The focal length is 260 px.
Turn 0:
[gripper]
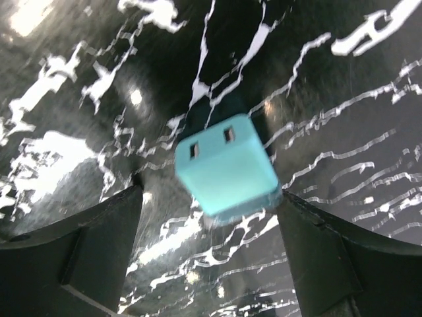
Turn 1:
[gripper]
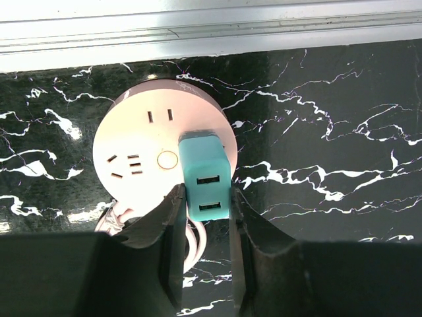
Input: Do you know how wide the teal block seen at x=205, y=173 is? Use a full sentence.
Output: A grasp on the teal block seen at x=205, y=173 requires a jaw opening of about 0.026 m.
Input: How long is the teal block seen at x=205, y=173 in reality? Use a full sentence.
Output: In real life, the teal block seen at x=205, y=173 is about 0.059 m long.
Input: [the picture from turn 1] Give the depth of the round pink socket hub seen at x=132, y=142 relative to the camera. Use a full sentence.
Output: From the look of it, the round pink socket hub seen at x=132, y=142 is 0.171 m from the camera.
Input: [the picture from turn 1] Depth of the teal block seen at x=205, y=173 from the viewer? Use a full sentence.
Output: From where the picture was taken, the teal block seen at x=205, y=173 is about 0.140 m away.
